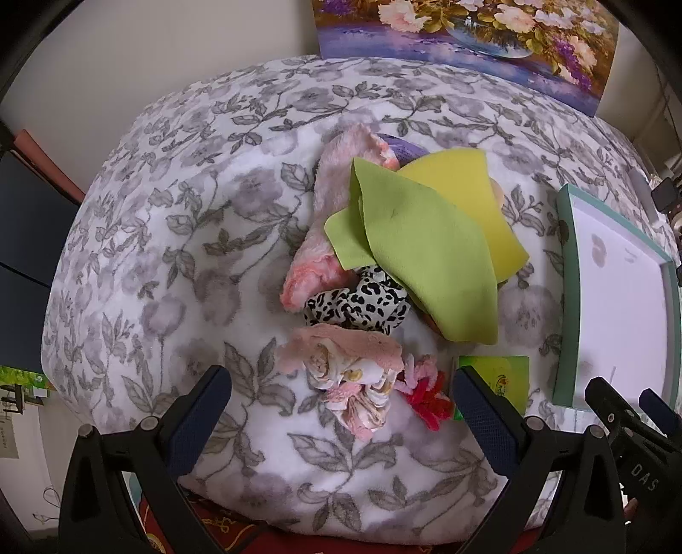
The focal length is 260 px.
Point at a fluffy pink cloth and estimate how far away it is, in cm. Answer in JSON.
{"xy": [333, 200], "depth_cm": 19.8}
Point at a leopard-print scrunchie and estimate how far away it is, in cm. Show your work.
Position in the image: (362, 305)
Edges: (321, 292), (410, 304)
Span in the image = sqrt((410 - 321)**2 + (304 - 292)**2) = 90 px
Actual span ~ 6.0 cm
Depth = focal length * actual span / span in the image = 260 * 6.0 / 90 = 17.3 cm
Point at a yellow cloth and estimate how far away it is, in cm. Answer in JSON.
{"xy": [473, 191], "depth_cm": 14.4}
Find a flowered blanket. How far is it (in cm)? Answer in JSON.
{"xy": [170, 222], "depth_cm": 26.1}
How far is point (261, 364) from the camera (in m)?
0.204
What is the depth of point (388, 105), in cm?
26.0
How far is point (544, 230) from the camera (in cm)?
20.7
